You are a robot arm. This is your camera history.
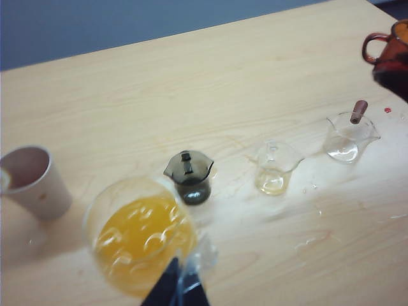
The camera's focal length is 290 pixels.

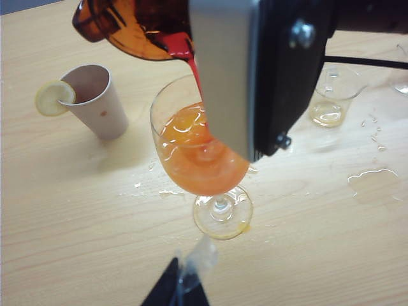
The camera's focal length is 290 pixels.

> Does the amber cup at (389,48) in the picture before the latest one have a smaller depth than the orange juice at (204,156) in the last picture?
no
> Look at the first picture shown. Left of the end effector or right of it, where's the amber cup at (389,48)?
right
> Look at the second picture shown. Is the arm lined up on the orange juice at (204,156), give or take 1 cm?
no
